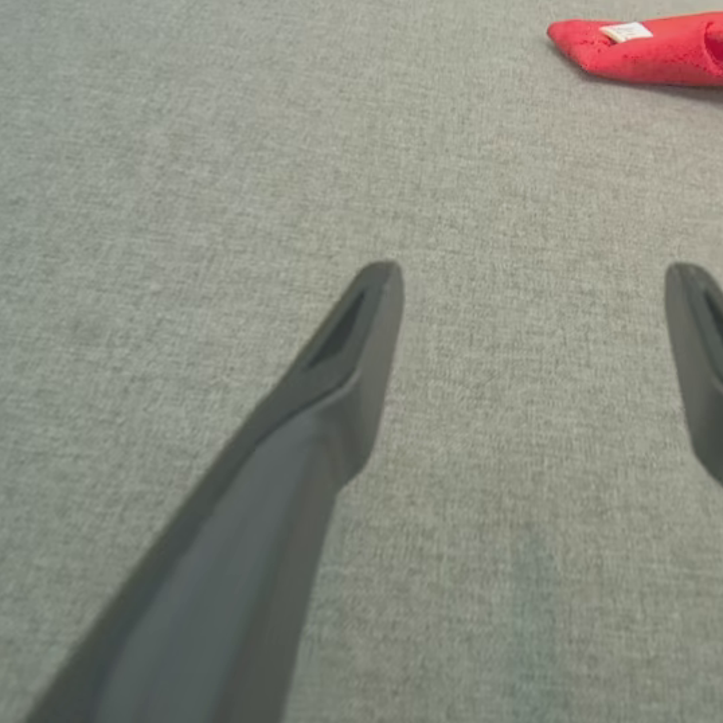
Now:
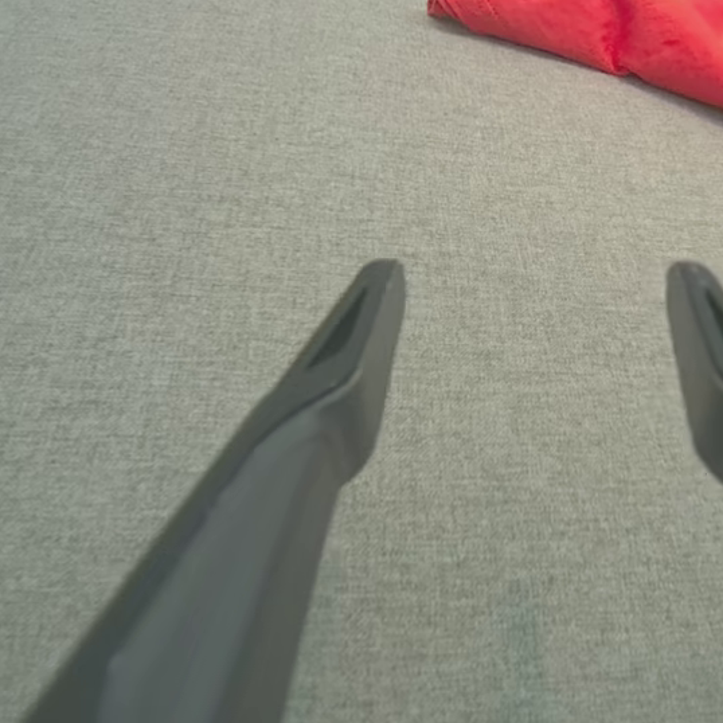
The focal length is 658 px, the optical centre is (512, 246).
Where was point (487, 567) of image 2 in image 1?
[680, 667]
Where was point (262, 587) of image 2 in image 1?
on the gripper
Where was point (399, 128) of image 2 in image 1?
[571, 144]
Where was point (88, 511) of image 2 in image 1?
hidden
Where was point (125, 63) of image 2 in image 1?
[294, 57]
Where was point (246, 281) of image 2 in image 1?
[423, 311]
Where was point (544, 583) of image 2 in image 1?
out of view
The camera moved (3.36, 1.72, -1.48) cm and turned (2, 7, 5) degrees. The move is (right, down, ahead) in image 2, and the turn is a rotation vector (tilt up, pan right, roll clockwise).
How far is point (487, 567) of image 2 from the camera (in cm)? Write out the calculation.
Match in image 1: (680, 667)
Lens distortion: too large to triangulate
Estimated depth ≈ 15.7 cm
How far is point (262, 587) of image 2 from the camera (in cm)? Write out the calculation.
Match in image 1: it moves with the camera, so can't triangulate
Estimated depth ≈ 6.3 cm
